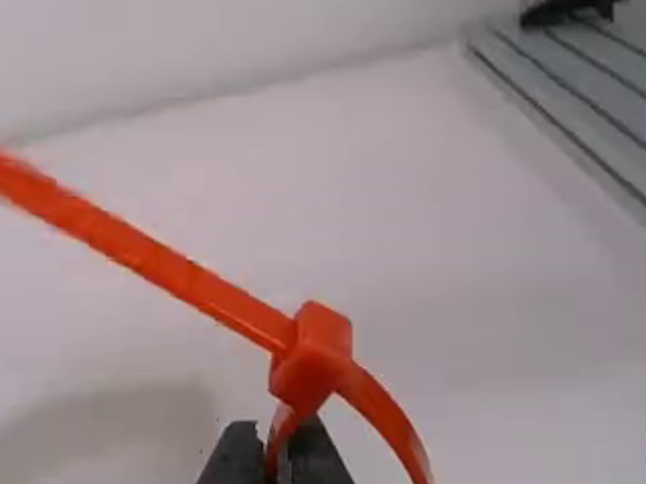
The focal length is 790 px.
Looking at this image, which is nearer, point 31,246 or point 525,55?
point 31,246

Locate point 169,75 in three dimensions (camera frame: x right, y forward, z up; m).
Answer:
(-0.175, 0.875, 0.189)

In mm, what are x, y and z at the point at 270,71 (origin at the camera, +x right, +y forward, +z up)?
(-61, 887, 194)

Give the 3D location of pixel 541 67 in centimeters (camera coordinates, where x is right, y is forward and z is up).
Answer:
(19.3, 70.4, 15.6)

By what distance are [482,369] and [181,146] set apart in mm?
446

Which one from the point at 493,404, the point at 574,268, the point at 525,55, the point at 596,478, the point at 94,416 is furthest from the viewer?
the point at 525,55

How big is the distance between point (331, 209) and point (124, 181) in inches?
9.07

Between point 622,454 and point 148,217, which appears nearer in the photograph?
point 622,454

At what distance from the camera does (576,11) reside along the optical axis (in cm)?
78.6

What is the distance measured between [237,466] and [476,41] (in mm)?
781

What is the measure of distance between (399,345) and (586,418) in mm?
110

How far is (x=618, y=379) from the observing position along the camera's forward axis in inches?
16.20

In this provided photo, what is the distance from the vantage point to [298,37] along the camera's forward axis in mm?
867

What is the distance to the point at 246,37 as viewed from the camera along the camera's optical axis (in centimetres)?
86.1

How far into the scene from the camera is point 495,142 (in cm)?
66.1

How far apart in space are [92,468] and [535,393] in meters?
0.232

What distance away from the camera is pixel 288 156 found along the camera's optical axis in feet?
2.344

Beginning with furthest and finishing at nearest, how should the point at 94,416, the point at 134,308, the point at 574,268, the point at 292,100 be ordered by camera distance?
the point at 292,100 → the point at 134,308 → the point at 574,268 → the point at 94,416

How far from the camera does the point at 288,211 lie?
0.625m

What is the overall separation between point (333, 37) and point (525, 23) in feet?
0.681

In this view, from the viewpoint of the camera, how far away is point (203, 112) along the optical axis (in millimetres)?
854

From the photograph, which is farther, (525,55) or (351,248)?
(525,55)

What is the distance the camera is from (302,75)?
2.928 feet
